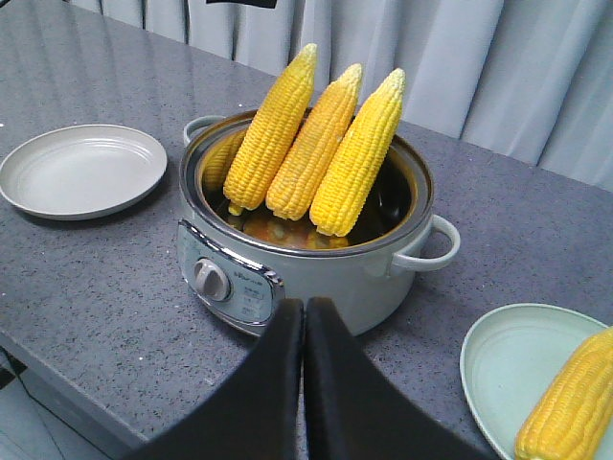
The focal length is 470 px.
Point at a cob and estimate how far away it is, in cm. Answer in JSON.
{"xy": [273, 128], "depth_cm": 48.1}
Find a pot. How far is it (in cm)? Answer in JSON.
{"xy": [254, 259], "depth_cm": 37.3}
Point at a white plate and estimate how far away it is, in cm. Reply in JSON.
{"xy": [86, 172], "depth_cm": 62.3}
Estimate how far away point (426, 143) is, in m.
0.76
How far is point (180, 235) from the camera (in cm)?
41.5
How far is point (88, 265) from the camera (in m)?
0.51
